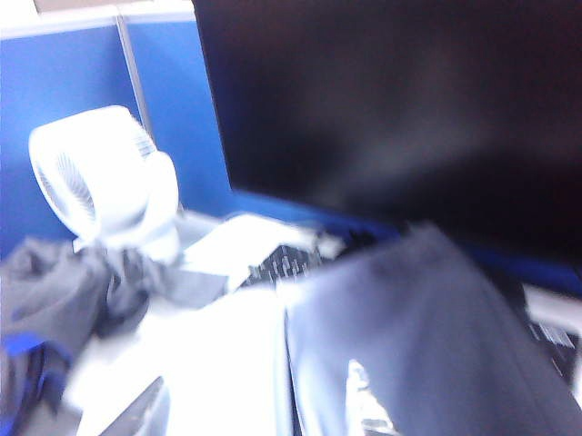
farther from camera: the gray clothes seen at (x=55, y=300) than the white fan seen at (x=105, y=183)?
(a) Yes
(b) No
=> b
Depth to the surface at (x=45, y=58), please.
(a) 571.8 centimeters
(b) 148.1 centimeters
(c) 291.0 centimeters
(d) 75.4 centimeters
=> d
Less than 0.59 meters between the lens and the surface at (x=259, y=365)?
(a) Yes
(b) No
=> a
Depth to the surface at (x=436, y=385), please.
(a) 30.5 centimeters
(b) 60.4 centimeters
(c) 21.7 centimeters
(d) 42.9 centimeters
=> a
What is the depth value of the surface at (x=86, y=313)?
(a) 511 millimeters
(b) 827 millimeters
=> a
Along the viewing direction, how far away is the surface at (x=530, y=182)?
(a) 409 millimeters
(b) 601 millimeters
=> a
